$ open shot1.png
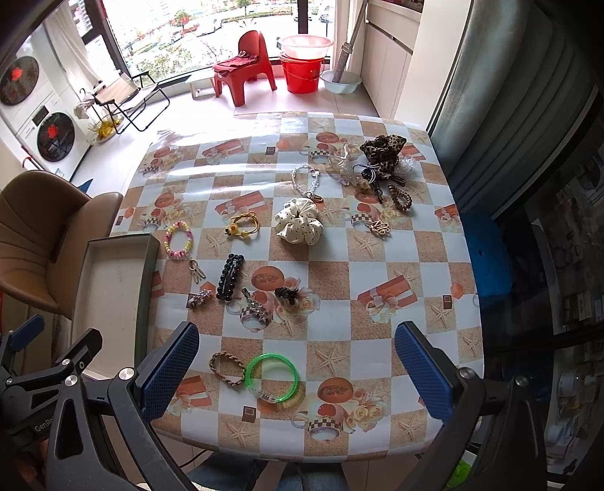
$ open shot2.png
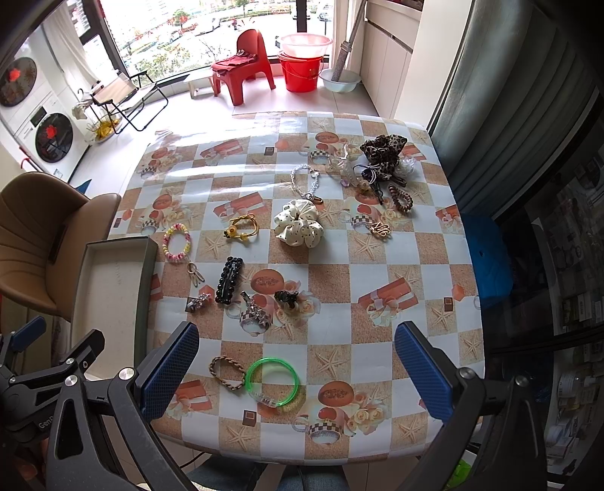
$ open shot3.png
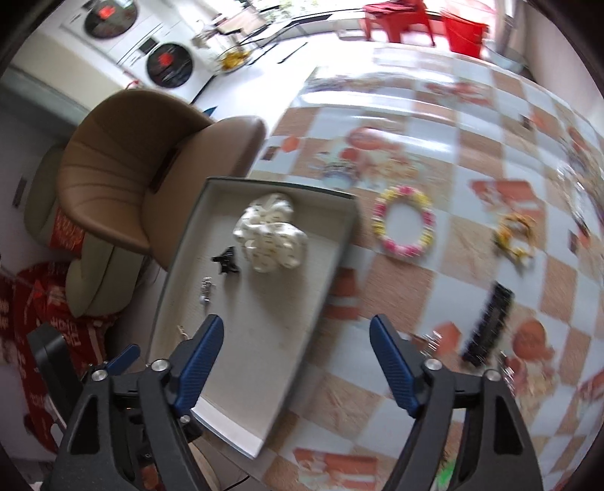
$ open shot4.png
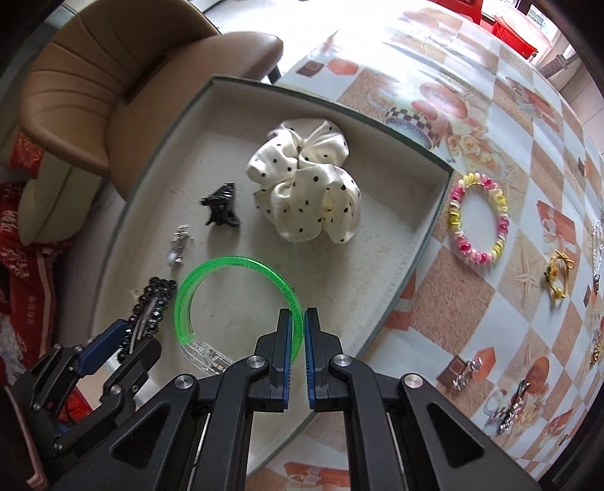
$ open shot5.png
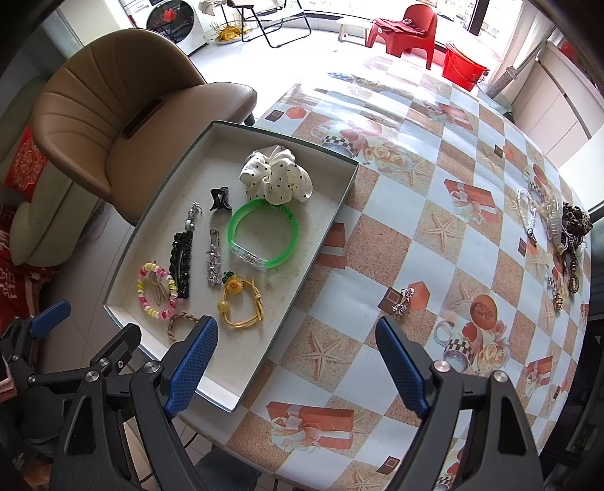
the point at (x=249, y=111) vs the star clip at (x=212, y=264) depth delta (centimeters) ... 28.5
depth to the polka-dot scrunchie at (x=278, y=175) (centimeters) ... 21.2
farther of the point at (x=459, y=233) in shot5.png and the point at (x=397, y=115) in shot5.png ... point at (x=397, y=115) in shot5.png
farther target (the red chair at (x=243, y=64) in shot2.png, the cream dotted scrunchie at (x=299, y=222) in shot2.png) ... red chair
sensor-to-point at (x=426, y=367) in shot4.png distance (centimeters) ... 14.3
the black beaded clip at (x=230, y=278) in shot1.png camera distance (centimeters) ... 36.3
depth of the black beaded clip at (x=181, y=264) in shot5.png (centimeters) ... 24.3
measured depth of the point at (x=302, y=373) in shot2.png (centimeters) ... 31.1
